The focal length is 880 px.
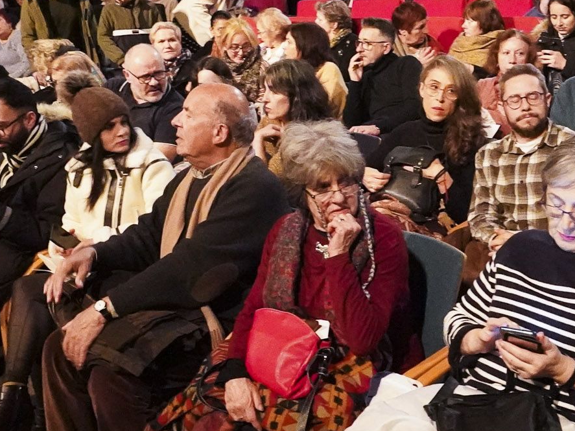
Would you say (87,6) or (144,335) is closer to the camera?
(144,335)

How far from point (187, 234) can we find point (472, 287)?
910mm

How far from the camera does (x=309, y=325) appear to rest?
2.06 meters

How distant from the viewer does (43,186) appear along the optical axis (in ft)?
10.6

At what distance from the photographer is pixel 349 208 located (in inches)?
83.3

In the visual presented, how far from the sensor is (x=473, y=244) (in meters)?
2.80

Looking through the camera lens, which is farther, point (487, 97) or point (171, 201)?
point (487, 97)

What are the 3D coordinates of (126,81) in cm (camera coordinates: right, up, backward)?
(-86, 73, -514)

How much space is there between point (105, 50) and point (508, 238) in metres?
5.62

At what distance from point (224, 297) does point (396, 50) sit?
7.96ft

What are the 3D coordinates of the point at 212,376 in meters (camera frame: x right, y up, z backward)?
(-0.17, -0.39, -2.18)

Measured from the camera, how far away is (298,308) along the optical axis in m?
2.13

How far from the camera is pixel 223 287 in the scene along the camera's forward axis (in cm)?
245

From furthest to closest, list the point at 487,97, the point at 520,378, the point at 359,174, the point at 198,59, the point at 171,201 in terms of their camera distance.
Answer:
1. the point at 198,59
2. the point at 487,97
3. the point at 171,201
4. the point at 359,174
5. the point at 520,378

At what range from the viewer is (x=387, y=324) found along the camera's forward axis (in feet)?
6.93

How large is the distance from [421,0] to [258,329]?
5676 millimetres

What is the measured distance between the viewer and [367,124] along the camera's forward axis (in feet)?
12.9

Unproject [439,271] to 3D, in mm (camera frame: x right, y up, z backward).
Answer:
(404, -147, -2275)

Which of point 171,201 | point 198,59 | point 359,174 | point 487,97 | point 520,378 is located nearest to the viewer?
point 520,378

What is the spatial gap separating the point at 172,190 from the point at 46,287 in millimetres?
473

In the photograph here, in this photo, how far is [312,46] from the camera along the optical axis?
4.17 metres

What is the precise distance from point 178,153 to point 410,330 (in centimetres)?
141
